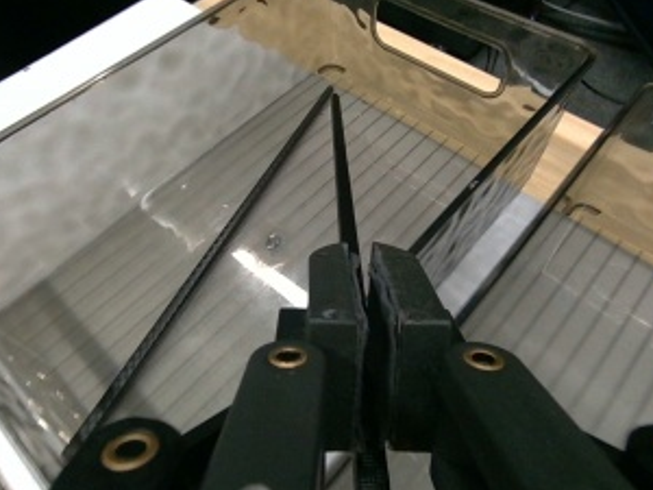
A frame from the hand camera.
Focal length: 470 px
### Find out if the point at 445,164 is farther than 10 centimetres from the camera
Yes

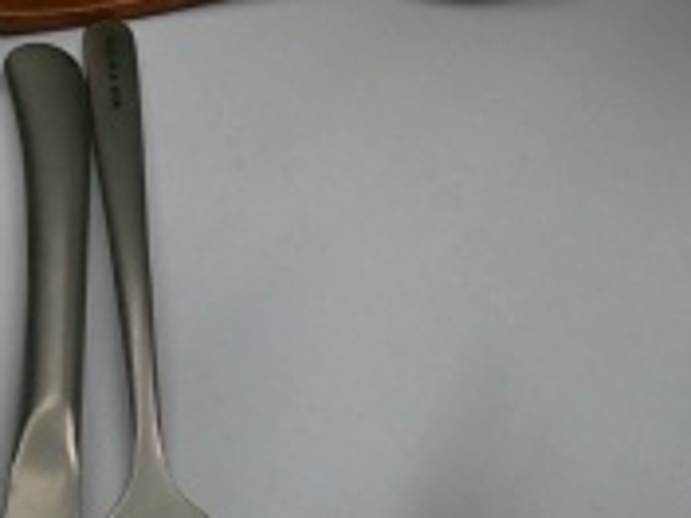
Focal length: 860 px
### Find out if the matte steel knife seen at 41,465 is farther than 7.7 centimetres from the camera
Yes

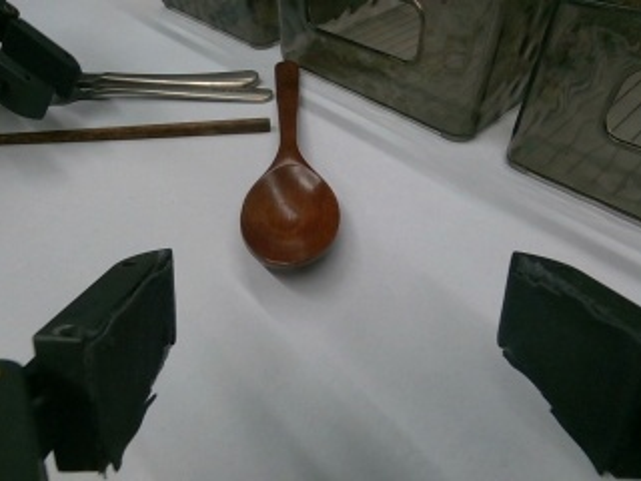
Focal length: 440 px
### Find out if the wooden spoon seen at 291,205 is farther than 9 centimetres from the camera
Yes

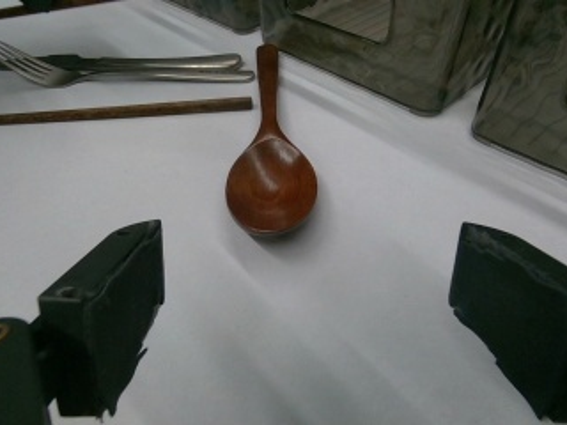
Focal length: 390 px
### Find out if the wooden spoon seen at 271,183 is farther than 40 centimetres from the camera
No

